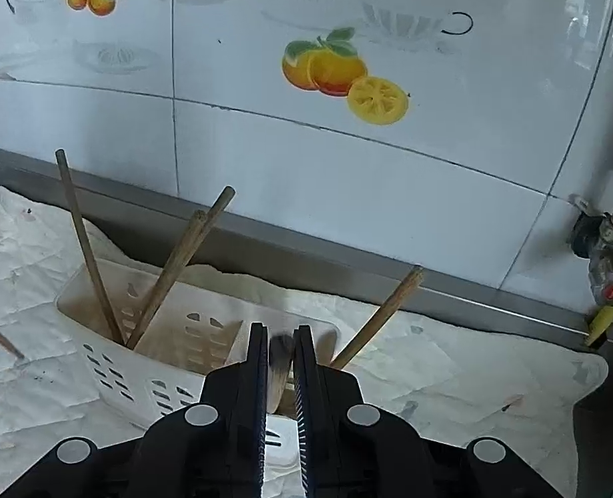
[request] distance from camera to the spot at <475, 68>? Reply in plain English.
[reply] Approximately 0.25 meters.
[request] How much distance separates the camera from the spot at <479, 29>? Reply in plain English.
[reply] It's about 0.23 meters away.
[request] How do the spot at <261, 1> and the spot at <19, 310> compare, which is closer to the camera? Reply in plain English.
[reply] The spot at <261, 1> sits closer.
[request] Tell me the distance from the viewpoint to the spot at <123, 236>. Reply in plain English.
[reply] About 0.43 meters from the camera.
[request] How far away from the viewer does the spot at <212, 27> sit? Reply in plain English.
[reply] 0.28 meters.
